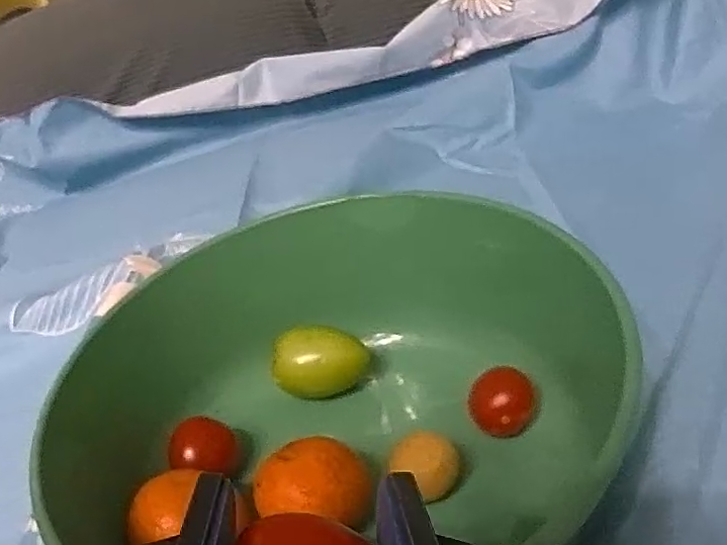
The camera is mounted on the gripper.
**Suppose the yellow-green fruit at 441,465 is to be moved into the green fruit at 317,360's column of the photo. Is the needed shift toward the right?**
no

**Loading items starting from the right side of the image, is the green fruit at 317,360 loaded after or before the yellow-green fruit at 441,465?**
after

